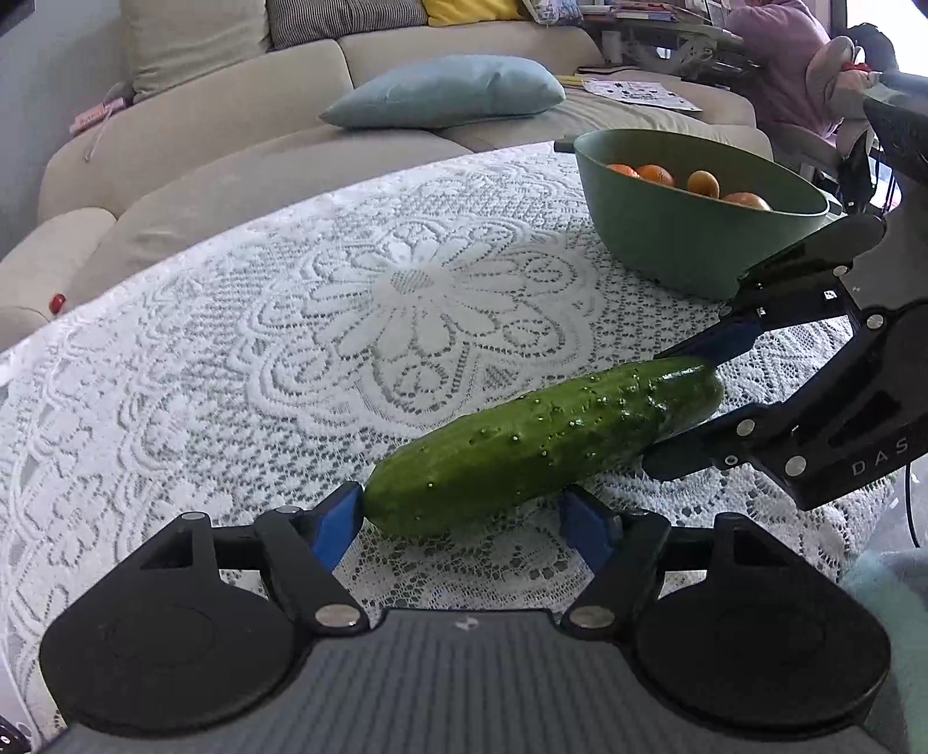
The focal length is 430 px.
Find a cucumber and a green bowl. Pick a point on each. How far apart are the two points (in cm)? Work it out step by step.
Cucumber: at (494, 459), depth ≈ 13.7 cm
Green bowl: at (681, 239), depth ≈ 21.5 cm
Difference in the image plane ≈ 15.6 cm
Depth difference = 21.5 − 13.7 = 7.8 cm
Distance = √(difference in the image plane² + depth difference²) = √(15.6² + 7.8²) = 17.4 cm
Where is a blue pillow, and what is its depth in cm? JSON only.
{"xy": [456, 90], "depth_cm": 64.0}
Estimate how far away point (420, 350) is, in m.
0.24
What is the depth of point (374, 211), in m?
0.40
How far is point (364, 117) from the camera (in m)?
0.67
